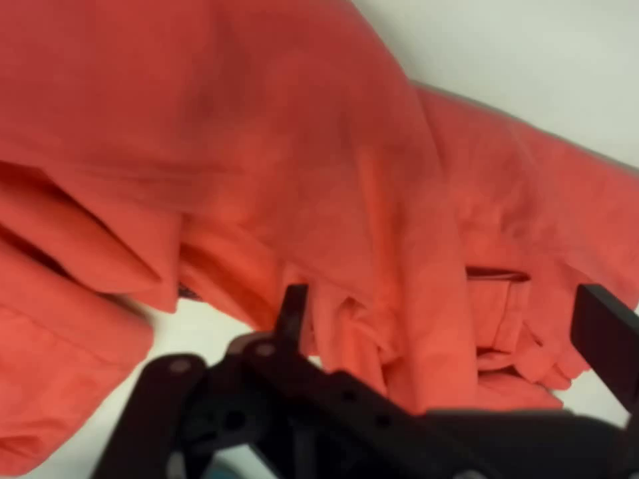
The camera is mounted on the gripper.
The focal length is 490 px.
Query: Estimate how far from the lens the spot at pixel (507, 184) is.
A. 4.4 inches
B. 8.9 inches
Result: B
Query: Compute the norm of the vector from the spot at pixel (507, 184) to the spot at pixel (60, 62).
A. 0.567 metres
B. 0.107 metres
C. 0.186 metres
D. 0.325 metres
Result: C
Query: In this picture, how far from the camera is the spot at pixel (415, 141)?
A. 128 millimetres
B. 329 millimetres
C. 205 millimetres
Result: C
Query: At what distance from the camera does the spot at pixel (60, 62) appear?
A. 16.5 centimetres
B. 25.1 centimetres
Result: A
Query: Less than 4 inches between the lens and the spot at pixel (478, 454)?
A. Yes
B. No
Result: A
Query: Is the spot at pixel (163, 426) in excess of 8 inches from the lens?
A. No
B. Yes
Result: A
